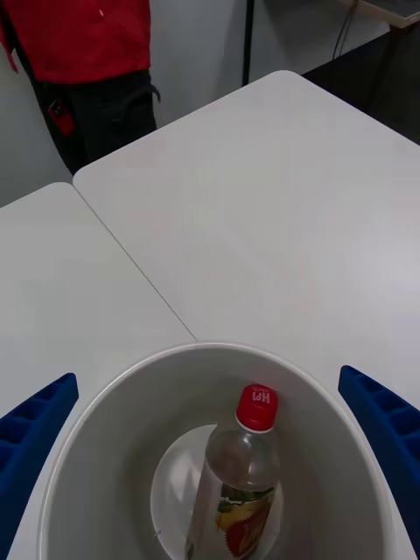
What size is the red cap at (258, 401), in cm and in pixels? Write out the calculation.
True size ≈ 3.5 cm
Edge pixels: (251, 429), (263, 385)
Size in the image = √((263 − 251)² + (429 − 385)²) = 46 px
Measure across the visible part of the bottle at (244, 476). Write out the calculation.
True size ≈ 5.9 cm
Edge pixels: (203, 468), (277, 483)
Size in the image = √((277 − 203)² + (483 − 468)²) = 76 px
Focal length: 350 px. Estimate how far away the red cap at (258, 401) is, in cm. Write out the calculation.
Depth = focal length × true size ÷ size in the image = 350 × 3.5 ÷ 46 = 26.6 cm
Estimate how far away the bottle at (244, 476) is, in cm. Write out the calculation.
Depth = focal length × true size ÷ size in the image = 350 × 5.9 ÷ 76 = 27.2 cm
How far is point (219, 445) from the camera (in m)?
0.275
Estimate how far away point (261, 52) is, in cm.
191.2
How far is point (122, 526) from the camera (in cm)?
30.0
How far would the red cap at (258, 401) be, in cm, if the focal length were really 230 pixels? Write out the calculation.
Depth = focal length × true size ÷ size in the image = 230 × 3.5 ÷ 46 = 17.5 cm
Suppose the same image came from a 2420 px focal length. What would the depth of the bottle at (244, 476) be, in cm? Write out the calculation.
Depth = focal length × true size ÷ size in the image = 2420 × 5.9 ÷ 76 = 187.9 cm
